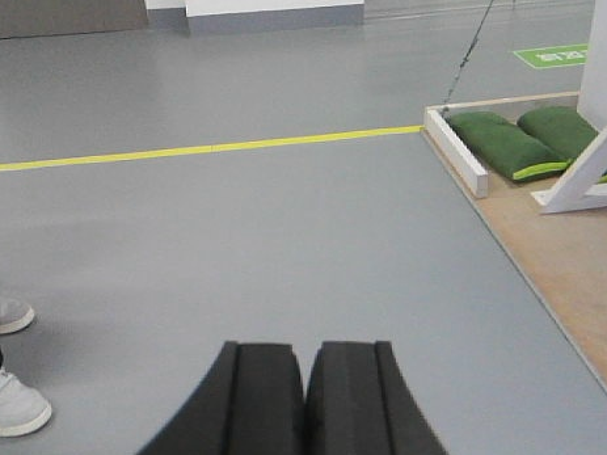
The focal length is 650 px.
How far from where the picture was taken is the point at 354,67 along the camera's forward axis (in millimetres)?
2975

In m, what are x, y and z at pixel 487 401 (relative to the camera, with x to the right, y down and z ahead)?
(0.358, 0.340, 1.262)

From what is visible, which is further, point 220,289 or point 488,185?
point 488,185

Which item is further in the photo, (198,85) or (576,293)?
(198,85)

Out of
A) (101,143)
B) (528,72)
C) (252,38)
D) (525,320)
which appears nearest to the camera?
(525,320)

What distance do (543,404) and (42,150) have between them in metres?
1.937

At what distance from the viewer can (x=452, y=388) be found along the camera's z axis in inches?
50.95

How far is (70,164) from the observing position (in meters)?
2.283

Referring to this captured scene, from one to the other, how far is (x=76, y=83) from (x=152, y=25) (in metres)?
0.877

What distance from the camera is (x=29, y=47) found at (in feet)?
11.549

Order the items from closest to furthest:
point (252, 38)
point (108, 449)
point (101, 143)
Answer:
point (108, 449) < point (101, 143) < point (252, 38)

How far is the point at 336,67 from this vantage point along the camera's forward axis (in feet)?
9.805

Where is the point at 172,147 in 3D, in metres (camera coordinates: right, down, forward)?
(-0.479, -0.293, 2.354)

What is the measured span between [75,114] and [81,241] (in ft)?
3.359

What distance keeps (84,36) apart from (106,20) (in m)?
0.154

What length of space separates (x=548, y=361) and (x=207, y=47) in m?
2.558

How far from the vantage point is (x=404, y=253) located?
1701mm

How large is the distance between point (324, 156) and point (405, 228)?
525 millimetres

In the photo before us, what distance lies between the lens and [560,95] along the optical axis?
7.601 ft

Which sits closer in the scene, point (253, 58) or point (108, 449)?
point (108, 449)

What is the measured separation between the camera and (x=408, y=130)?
7.705 feet

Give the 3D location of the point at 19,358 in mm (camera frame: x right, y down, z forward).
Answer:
(-631, 291, 1447)

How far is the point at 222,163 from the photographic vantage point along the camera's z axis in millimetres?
2218
